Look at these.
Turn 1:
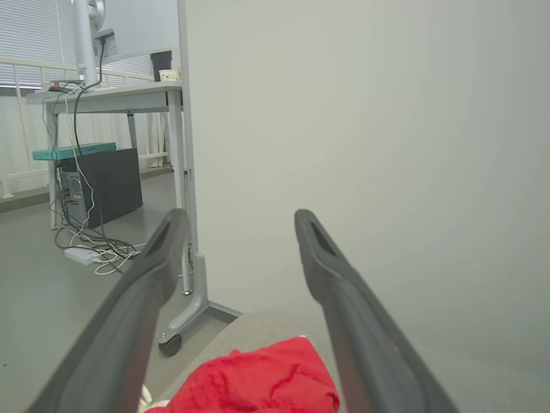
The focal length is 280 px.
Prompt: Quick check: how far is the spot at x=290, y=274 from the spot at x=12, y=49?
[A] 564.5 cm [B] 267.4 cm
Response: B

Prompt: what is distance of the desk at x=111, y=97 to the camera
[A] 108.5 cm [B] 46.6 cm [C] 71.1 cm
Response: A

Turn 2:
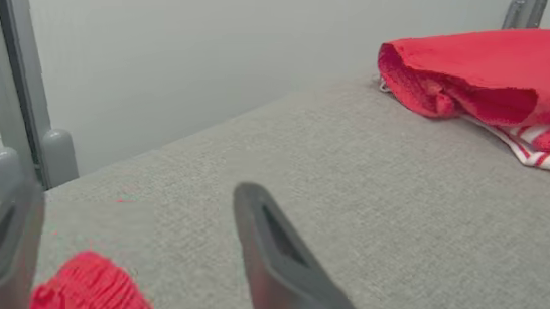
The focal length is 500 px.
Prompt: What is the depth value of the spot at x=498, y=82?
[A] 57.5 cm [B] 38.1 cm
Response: B

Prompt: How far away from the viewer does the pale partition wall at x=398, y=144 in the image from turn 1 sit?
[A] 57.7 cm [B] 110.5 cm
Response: A

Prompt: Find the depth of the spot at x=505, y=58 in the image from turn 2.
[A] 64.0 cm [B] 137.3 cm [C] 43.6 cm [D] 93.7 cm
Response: C

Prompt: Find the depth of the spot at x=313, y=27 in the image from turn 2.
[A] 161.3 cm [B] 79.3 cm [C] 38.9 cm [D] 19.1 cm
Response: B

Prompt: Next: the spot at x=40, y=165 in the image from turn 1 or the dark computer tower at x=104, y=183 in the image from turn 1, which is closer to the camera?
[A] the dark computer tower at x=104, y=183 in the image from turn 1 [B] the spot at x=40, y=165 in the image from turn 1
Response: A

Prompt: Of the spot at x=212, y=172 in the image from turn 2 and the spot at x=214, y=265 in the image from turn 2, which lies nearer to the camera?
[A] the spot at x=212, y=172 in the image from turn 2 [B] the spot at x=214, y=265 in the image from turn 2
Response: B

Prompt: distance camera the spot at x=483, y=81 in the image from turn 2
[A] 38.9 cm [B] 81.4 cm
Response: A

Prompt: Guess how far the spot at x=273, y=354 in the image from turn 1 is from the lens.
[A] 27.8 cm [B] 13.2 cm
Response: A

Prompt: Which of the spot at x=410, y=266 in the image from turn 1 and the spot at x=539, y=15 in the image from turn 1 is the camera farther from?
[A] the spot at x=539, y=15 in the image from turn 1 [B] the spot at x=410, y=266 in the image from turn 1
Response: B

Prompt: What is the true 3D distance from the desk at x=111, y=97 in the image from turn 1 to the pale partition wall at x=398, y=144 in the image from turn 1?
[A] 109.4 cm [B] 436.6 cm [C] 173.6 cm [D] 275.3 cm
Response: A

